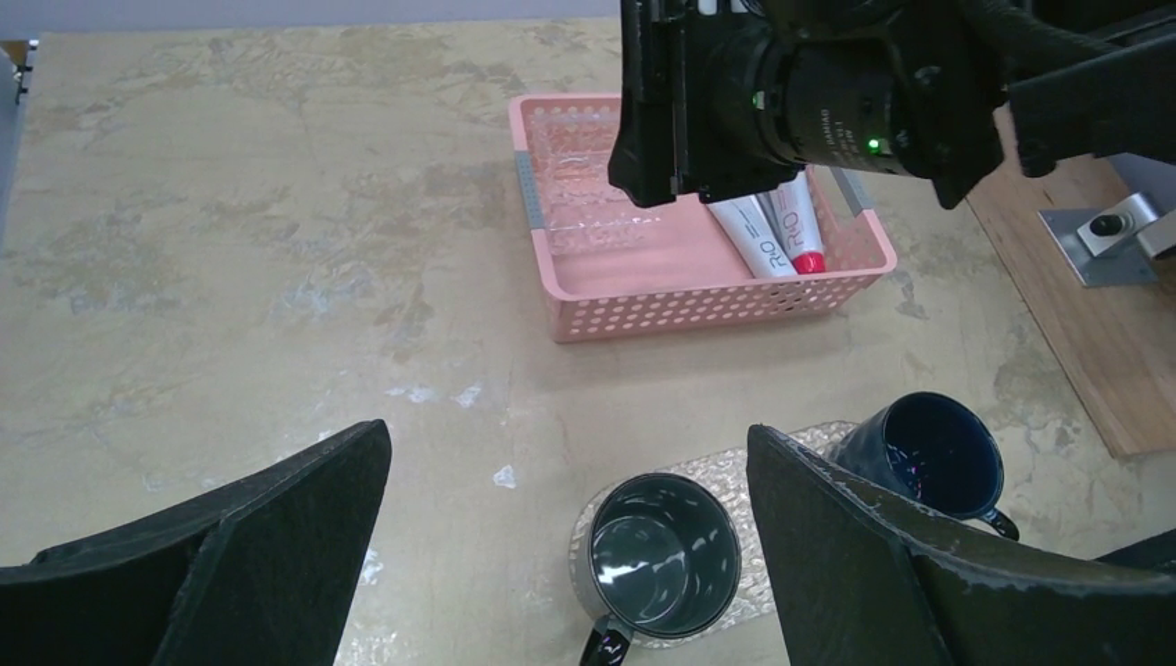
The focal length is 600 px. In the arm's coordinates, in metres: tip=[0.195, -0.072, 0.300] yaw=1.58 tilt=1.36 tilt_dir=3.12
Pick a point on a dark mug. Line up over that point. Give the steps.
Dark mug: at (920, 450)
Where the gripper would land: (518, 589)
Offset right in the picture ≈ 0.306 m
Offset up in the picture ≈ 0.103 m
Picture right, in the arm's axes = (cos(yaw), sin(yaw)) = (cos(1.58), sin(1.58)) = (-0.009, 1.000)
Picture up, in the arm's axes = (-sin(yaw), cos(yaw)) = (-1.000, -0.009)
Move = offset right × picture right + offset up × picture up = 0.306 × (-0.009, 1.000) + 0.103 × (-1.000, -0.009) = (-0.106, 0.305) m
Target = tip + move = (0.195, -0.072) + (-0.106, 0.305) = (0.089, 0.233) m
Length of the move = √((-0.106)² + 0.305²) = 0.323 m
Already lined up (within 0.02 m)? 0.323 ≥ 0.02, so no
